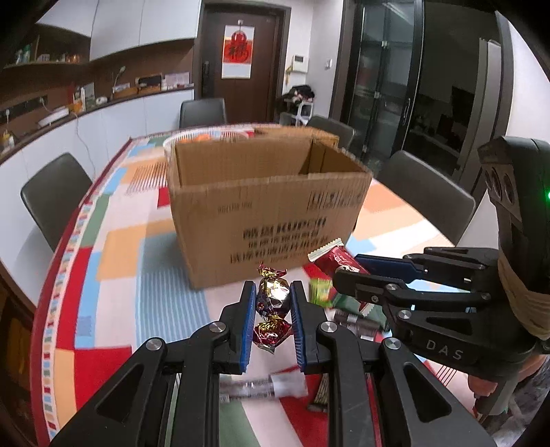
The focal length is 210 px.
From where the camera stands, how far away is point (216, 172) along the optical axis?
30.8 centimetres

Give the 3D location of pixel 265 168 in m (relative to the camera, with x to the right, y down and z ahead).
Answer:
(-0.012, -0.108, 0.335)

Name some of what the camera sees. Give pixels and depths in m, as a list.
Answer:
- foil-wrapped candy [272,298]: 0.111 m
- tablecloth [113,268]: 0.264 m
- cardboard box [271,207]: 0.208 m

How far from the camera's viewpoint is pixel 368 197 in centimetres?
51.0

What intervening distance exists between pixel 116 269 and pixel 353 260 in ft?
1.09

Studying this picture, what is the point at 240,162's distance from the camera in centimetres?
31.2

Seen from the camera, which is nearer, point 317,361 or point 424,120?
point 317,361

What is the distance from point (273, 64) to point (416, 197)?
2.31 meters

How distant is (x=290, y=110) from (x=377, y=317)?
2.31 m

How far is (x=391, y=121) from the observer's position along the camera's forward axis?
1267mm

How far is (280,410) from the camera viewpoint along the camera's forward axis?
6.16 inches

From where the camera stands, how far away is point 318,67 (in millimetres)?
1681

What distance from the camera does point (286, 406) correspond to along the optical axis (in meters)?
0.16

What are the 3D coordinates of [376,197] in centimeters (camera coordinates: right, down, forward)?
(27.9, -9.7, 51.4)

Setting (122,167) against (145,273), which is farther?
(122,167)

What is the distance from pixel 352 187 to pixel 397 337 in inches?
7.31

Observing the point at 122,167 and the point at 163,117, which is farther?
the point at 163,117

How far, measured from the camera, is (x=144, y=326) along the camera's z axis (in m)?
0.21
